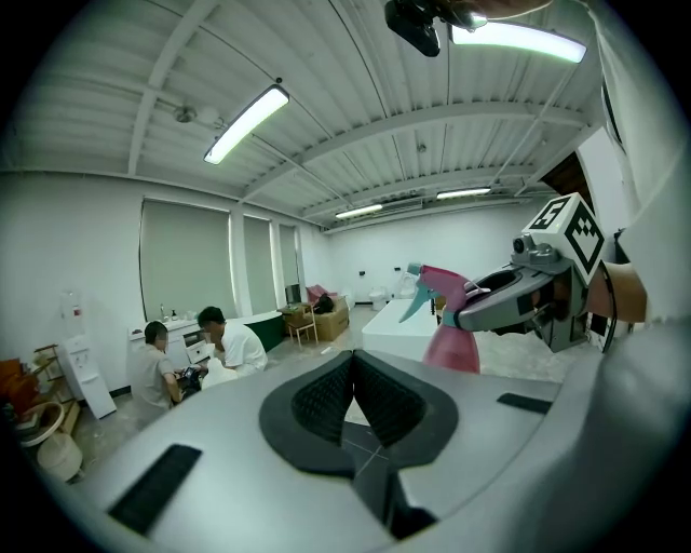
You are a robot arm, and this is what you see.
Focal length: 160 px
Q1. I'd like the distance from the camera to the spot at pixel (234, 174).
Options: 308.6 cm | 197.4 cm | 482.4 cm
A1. 197.4 cm

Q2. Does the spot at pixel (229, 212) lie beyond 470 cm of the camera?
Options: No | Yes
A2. No

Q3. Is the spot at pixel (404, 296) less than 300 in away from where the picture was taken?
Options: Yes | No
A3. Yes

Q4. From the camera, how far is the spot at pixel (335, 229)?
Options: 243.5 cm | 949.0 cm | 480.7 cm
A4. 480.7 cm

